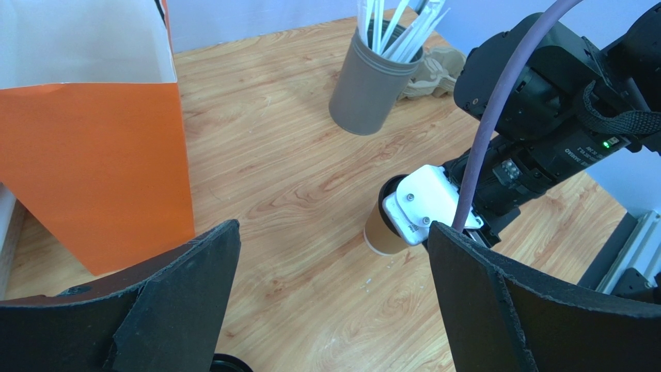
[INFO] the orange bag at pixel <93, 163> distance from lens: 9 in.
[INFO] the surface at <411, 34> z-depth: 20 in.
[INFO] nearest to cam (the surface at <586, 228>|the surface at <518, 66>): The surface at <518, 66>.
